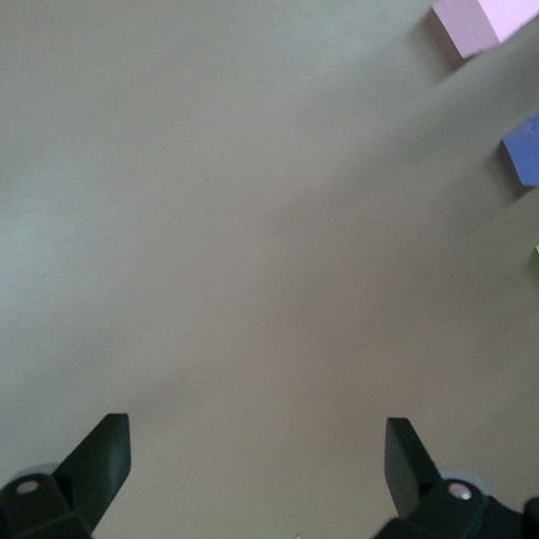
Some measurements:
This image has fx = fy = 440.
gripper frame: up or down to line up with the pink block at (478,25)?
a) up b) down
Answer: a
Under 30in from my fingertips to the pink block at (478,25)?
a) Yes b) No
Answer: a
